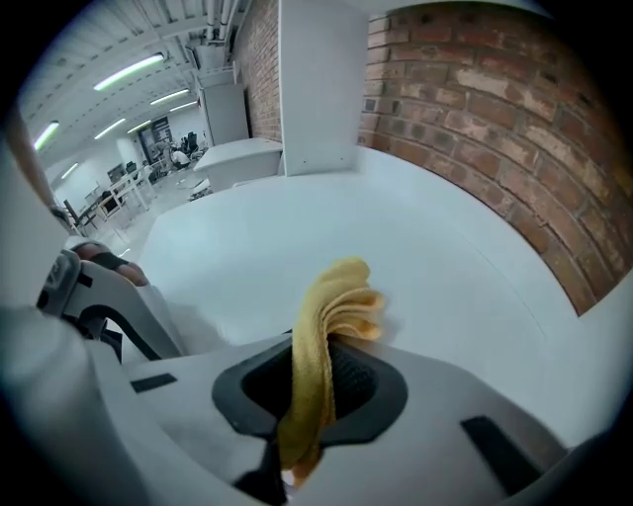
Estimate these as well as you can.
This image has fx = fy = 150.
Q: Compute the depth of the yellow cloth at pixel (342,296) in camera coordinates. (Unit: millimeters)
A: Somewhere near 102 mm.
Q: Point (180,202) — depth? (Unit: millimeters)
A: Close to 1845 mm.
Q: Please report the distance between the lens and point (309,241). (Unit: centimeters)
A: The camera is 20.4 cm from point (309,241).
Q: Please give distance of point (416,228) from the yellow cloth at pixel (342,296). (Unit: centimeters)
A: 22.9 cm or so.
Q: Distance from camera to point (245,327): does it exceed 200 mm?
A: no
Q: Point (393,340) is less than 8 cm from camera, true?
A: no
